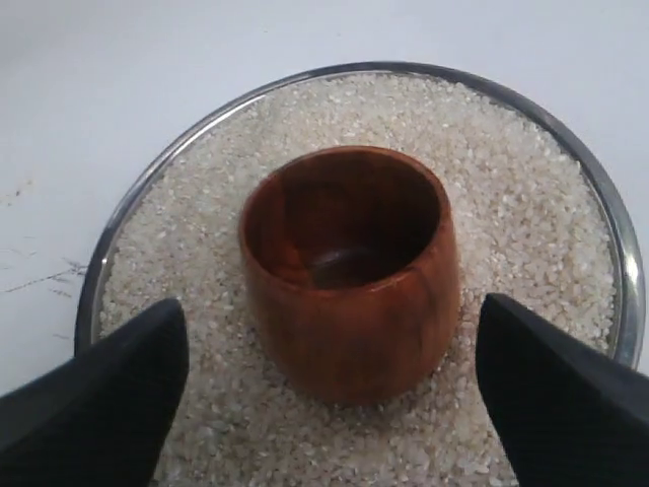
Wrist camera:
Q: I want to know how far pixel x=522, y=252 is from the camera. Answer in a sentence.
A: Pixel x=522, y=252 appears at a camera distance of 201 millimeters.
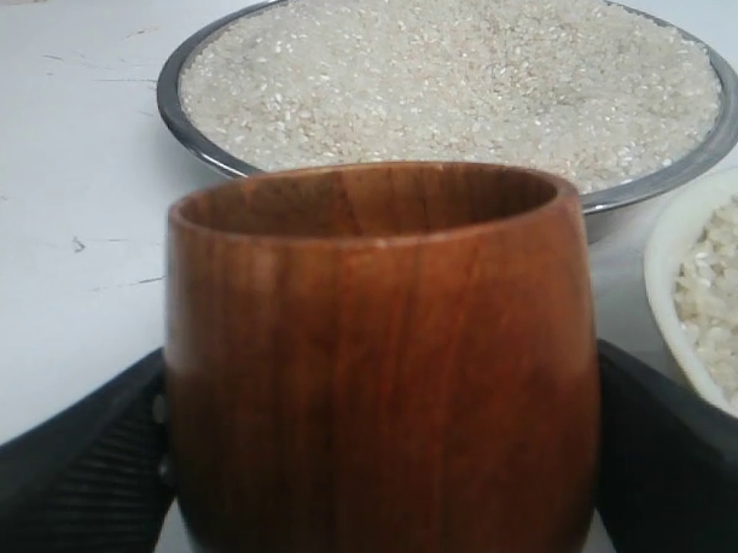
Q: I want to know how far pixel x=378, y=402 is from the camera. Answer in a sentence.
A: Pixel x=378, y=402 appears at a camera distance of 70 millimeters.
